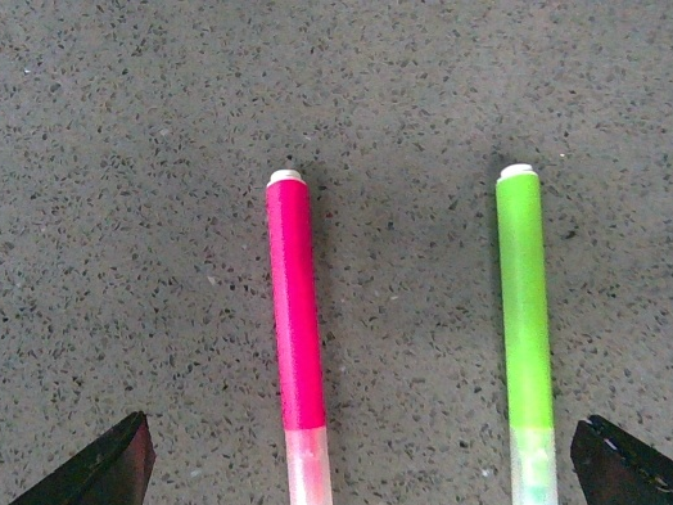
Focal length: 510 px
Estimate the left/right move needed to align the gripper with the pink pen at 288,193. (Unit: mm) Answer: left: 17 mm
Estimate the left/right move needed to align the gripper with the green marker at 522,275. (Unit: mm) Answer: right: 64 mm
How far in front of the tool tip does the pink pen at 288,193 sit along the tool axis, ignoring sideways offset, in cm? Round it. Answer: 11 cm
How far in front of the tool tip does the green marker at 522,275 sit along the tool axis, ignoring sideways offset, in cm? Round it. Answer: 8 cm
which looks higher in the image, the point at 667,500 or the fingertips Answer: the fingertips
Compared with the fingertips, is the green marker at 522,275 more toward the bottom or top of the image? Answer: top
